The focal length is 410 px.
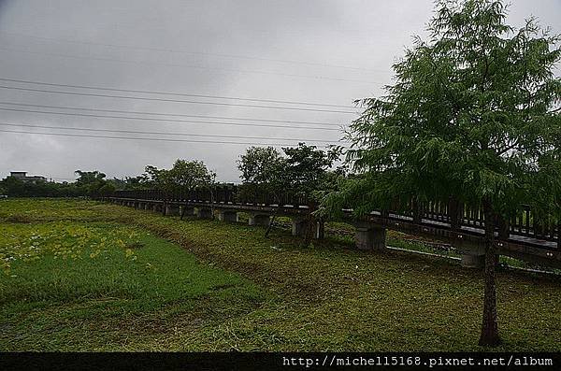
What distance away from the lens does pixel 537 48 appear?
2.91 meters

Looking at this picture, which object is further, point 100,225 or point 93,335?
point 100,225

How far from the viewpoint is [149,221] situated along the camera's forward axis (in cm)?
1816

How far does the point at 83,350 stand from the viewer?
3312 millimetres

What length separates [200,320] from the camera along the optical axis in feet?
14.0

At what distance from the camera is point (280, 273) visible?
6.67 m

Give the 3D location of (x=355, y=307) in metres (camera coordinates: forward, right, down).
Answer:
(4.61, 0.85, 1.39)

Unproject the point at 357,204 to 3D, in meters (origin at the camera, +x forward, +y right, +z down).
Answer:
(3.61, 0.68, 0.17)

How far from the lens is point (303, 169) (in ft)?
32.4

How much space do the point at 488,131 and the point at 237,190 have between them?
11.5 meters

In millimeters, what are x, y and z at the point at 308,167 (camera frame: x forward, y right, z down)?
(9836, 667, -429)

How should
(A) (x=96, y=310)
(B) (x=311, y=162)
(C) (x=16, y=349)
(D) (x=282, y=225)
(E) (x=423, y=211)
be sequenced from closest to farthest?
(C) (x=16, y=349)
(A) (x=96, y=310)
(E) (x=423, y=211)
(B) (x=311, y=162)
(D) (x=282, y=225)

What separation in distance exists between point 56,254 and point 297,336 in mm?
6562

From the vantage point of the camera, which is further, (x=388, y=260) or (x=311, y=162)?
(x=311, y=162)

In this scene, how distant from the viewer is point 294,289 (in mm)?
5688

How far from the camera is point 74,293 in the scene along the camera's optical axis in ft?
17.0

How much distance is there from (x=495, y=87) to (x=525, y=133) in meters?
0.48

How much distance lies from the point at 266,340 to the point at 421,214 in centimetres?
469

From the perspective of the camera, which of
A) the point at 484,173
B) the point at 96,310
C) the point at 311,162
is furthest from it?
the point at 311,162

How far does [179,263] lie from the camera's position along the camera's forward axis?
7.62 m

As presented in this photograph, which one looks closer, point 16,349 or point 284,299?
point 16,349

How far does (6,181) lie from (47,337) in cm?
265

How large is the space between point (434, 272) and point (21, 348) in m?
5.61
